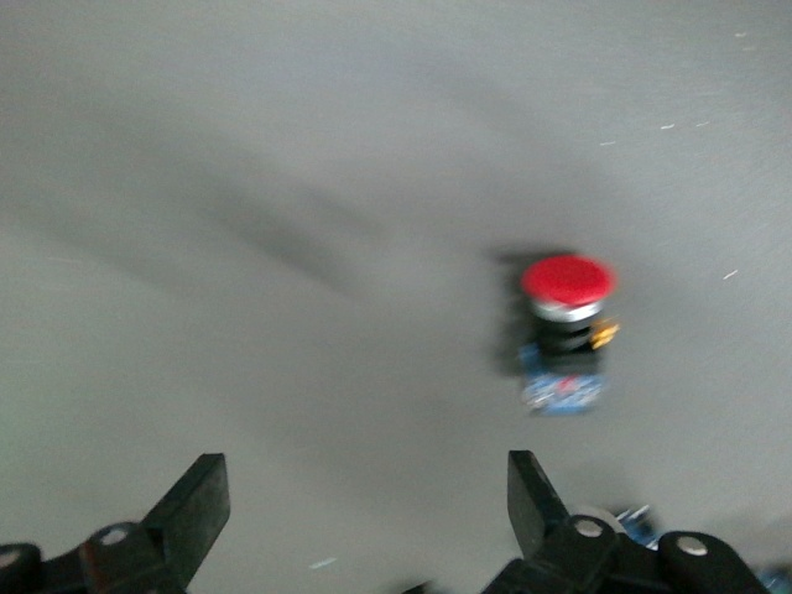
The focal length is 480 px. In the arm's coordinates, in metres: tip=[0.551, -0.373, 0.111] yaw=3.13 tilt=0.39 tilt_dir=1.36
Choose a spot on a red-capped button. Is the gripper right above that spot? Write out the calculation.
Red-capped button: pixel (573, 281)
Where the gripper would land: (396, 322)
Error right in the image ≈ 0.086 m
Error up in the image ≈ 0.034 m
Image right, in the arm's axes = (cos(yaw), sin(yaw)) = (cos(3.13), sin(3.13)) = (-1.000, 0.012)
Image up, in the arm's axes = (-sin(yaw), cos(yaw)) = (-0.012, -1.000)
Move = error right * image right + error up * image up = 0.086 * (-1.000, 0.012) + 0.034 * (-0.012, -1.000) = (-0.086, -0.033) m
Target = tip + move = (0.551, -0.373) + (-0.086, -0.033) = (0.465, -0.406) m
Length of the move = sqrt((-0.086)^2 + (-0.033)^2) = 0.092 m
Lined up (within 0.02 m)? 0.092 >= 0.02, so no
